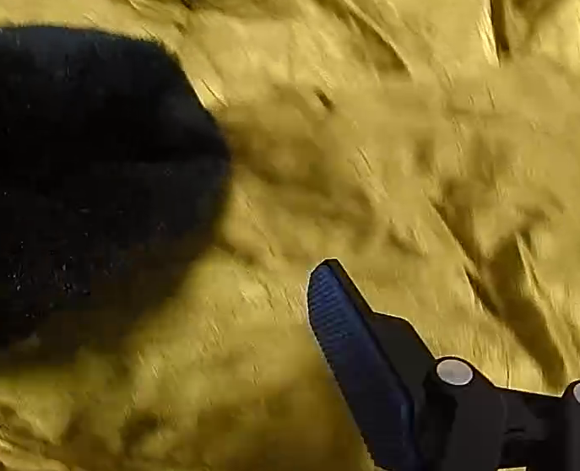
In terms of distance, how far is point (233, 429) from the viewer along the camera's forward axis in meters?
0.219

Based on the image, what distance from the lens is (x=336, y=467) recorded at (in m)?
0.215

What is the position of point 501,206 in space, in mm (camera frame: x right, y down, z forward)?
(90, -8, 207)

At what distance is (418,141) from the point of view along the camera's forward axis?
0.217 m

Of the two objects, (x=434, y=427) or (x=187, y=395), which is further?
(x=187, y=395)

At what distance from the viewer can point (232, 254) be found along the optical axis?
8.78 inches

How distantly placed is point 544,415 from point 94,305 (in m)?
0.194

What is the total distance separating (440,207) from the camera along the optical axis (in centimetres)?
21.5

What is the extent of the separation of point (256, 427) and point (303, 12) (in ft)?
0.644

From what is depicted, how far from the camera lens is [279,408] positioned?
8.62 inches

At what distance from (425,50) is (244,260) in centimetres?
13.0

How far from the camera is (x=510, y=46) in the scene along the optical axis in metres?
0.233

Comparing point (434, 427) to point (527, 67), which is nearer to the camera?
point (434, 427)

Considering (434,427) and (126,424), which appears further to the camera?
(126,424)

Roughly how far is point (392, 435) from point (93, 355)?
17.6cm

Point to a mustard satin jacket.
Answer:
(356, 131)

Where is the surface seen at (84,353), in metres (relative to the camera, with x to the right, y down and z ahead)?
(-0.091, 0.057, 0.223)

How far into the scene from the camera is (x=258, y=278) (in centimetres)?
22.2
